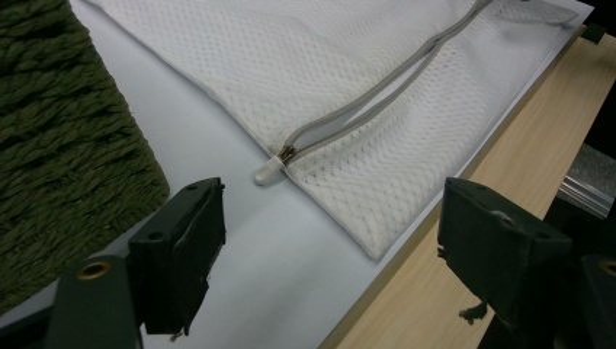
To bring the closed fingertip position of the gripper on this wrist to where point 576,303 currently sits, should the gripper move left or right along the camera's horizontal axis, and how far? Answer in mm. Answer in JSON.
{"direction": "right", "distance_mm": 42}

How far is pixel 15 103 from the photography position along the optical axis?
98mm

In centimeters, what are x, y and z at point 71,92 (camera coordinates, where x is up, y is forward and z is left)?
(2.8, 10.7, 8.1)

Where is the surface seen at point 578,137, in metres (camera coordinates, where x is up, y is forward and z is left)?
(0.032, 0.269, -0.233)

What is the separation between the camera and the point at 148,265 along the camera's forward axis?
0.067 m

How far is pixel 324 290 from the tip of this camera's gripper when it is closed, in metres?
0.070

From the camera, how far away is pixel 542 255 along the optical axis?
0.065 m

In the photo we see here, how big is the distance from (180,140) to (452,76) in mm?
220

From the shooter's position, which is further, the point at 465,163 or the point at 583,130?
the point at 583,130

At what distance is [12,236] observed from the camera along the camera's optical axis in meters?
0.122

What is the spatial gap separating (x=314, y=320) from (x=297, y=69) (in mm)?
187

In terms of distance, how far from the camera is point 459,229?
3.47 inches

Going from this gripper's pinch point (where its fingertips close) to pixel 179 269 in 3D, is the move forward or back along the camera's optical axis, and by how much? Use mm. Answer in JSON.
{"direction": "back", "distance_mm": 43}

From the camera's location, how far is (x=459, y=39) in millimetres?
303

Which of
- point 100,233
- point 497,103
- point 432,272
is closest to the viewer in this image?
point 100,233

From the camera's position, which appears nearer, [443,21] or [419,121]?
[419,121]

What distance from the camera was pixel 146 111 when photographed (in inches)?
8.55

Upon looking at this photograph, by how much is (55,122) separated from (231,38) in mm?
183

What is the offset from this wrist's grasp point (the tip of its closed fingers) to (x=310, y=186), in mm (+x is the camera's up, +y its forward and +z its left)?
(0, 75, 8)

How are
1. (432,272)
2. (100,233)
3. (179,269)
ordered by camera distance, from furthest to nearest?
(432,272) → (100,233) → (179,269)

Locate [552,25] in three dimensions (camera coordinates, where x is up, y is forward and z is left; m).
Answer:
(0.162, 0.340, -0.266)

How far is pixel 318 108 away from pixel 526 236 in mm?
175

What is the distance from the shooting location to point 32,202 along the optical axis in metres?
0.121

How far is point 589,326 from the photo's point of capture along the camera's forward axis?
0.181 ft

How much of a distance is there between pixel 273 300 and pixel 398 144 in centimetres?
12.6

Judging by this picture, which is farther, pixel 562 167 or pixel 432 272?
pixel 562 167

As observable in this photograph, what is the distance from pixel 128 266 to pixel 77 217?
0.314ft
